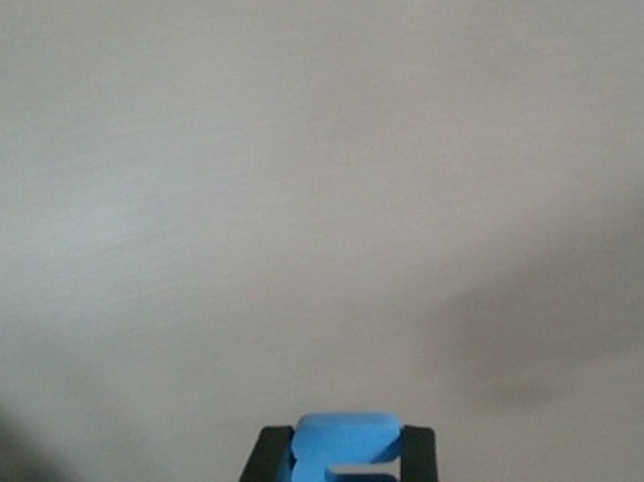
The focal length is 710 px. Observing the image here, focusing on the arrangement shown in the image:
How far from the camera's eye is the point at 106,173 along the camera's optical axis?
0.22 metres

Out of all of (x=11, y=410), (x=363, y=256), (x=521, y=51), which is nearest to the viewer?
(x=521, y=51)

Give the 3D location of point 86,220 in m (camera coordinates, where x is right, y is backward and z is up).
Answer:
(-0.073, -0.226, 0.007)

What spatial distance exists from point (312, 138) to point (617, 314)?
10.3cm

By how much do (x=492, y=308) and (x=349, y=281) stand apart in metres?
0.04

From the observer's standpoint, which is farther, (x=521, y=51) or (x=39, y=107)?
(x=39, y=107)

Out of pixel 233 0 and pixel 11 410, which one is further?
pixel 11 410

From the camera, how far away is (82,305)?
23.3 cm

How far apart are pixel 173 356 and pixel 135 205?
49 millimetres

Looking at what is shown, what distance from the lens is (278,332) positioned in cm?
22.2

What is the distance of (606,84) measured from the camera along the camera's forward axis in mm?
188

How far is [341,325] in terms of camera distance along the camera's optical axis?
217 mm

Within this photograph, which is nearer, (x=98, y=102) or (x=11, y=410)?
(x=98, y=102)

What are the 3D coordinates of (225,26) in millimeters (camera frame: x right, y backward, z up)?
(-27, -206, 62)

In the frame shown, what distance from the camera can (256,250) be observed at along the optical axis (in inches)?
8.57

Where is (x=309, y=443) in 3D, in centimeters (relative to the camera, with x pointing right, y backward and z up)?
(-0.2, -14.8, -4.2)

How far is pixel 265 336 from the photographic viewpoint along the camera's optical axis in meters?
0.22

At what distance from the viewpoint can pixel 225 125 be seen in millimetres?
212

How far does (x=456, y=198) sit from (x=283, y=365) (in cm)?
7.5

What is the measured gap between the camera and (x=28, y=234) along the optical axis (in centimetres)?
23.1

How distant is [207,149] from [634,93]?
0.12 meters

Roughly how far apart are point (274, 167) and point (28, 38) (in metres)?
0.08

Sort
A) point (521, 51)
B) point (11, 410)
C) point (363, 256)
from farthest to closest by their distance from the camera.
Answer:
1. point (11, 410)
2. point (363, 256)
3. point (521, 51)
